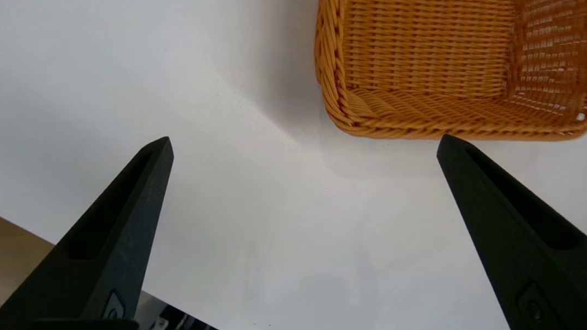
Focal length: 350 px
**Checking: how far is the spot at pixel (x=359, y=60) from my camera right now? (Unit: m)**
0.343 meters

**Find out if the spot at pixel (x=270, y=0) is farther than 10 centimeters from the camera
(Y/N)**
Y

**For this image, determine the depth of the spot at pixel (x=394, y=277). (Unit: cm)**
41.0 centimeters

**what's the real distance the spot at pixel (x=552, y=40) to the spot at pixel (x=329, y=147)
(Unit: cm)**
25.5 centimeters

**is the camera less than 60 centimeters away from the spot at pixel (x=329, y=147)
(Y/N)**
Y

